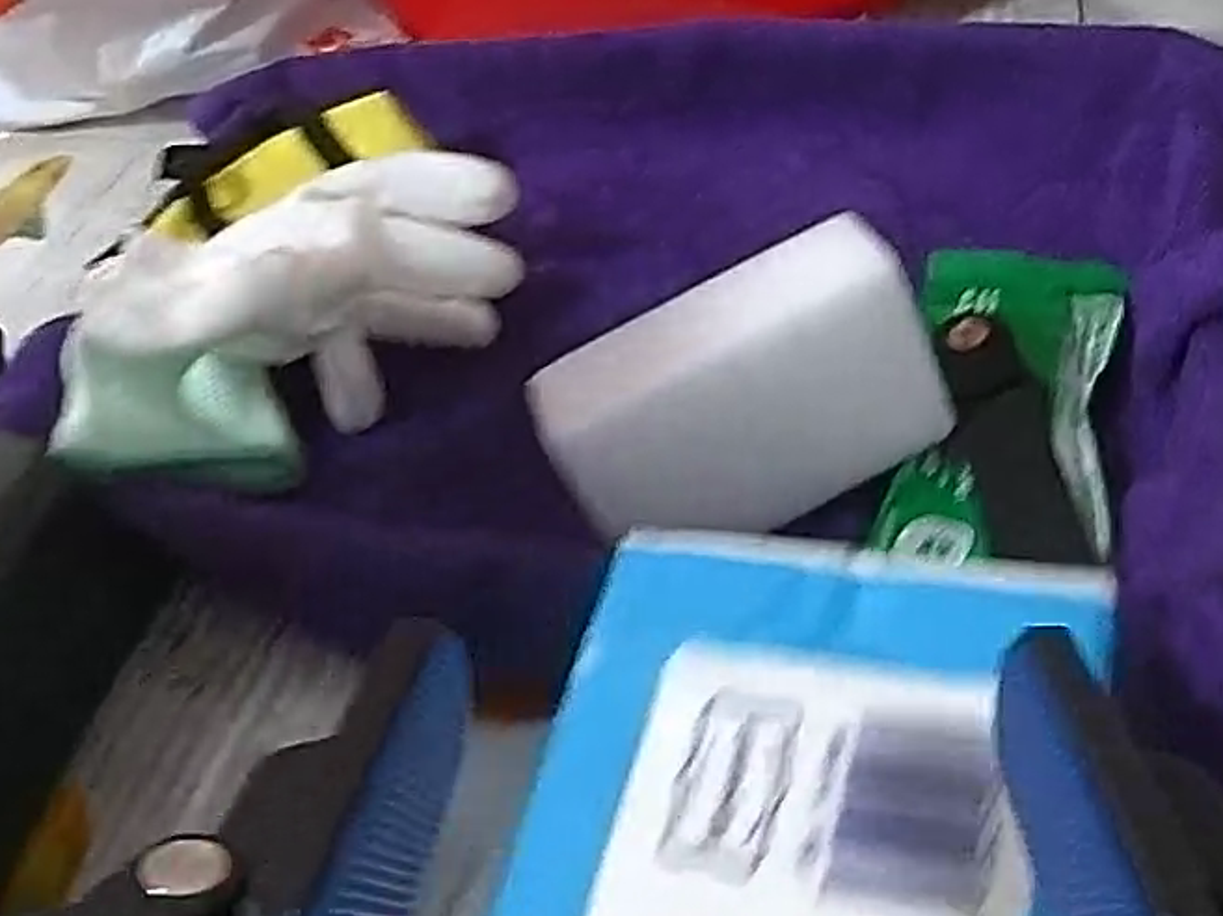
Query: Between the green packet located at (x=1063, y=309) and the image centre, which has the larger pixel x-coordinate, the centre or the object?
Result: the object
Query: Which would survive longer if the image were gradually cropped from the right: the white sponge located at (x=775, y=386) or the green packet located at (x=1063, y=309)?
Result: the white sponge
